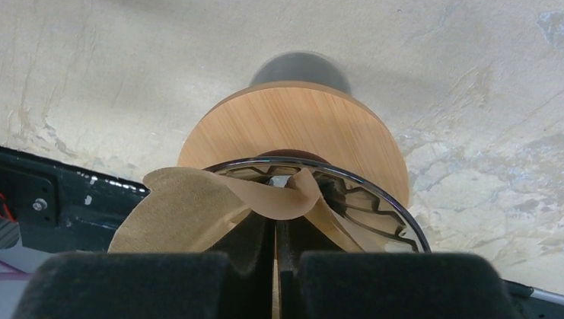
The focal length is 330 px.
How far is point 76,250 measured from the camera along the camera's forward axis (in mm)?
392

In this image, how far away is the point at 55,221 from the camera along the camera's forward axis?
369 millimetres

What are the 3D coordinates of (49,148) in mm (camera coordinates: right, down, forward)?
(-241, -12, 337)

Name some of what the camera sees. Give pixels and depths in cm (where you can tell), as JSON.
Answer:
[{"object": "clear ribbed glass cone", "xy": [376, 202]}, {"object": "tan coffee filter", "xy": [179, 209], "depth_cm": 11.0}]

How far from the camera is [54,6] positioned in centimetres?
27.0

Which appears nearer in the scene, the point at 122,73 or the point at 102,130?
the point at 122,73

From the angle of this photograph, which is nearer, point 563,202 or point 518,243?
point 563,202

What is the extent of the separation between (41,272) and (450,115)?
0.312m

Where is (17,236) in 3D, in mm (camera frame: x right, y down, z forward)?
(-320, 93, 391)

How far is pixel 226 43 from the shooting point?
274 millimetres

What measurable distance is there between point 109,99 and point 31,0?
0.096 metres

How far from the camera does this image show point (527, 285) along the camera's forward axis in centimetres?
37.5

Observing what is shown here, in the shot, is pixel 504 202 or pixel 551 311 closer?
pixel 504 202

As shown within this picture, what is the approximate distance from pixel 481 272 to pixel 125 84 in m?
0.320

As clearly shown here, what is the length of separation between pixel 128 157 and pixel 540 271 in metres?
0.461

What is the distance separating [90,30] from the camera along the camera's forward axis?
277 mm

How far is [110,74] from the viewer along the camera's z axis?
295 mm

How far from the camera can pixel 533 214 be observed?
0.330 metres
